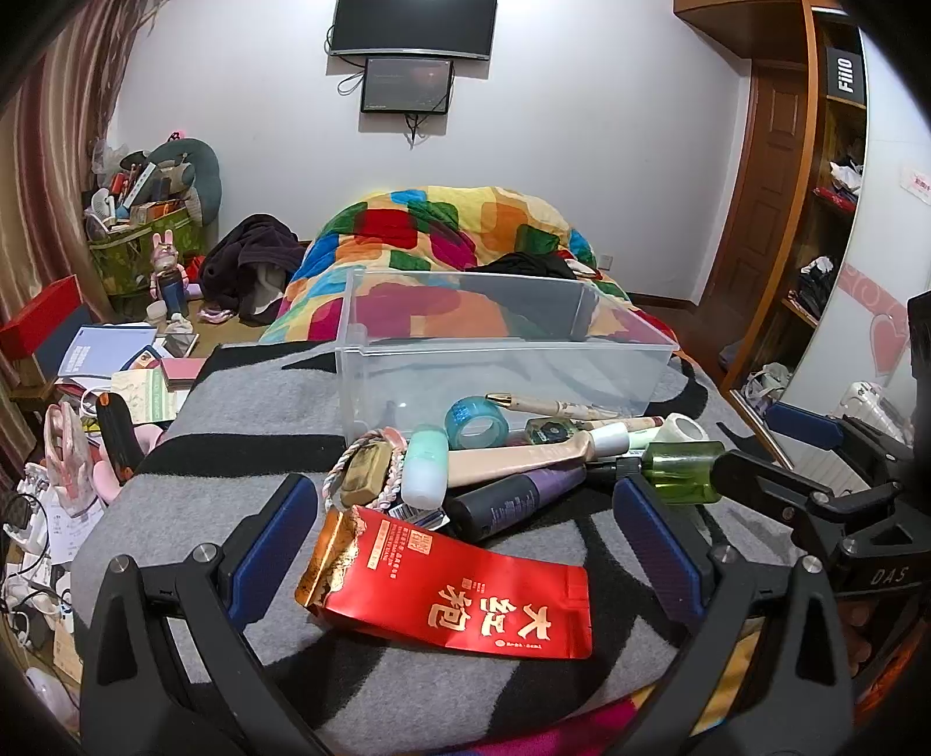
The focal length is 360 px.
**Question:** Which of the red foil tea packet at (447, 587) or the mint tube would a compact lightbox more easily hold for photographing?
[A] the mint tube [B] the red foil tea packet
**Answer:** A

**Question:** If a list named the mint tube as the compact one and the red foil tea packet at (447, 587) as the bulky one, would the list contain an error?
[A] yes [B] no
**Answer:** B

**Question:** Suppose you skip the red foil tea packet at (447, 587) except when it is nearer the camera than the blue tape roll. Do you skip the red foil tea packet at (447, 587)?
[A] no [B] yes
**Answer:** A

